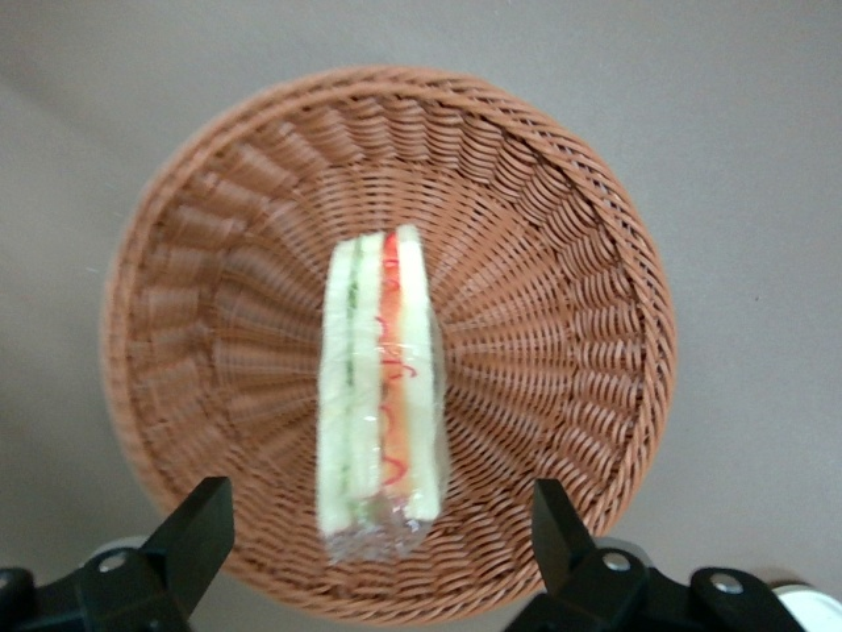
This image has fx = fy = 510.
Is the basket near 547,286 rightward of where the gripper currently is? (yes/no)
yes
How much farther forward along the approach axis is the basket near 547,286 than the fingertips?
About 13.7 cm.
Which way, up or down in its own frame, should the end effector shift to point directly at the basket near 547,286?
Up.
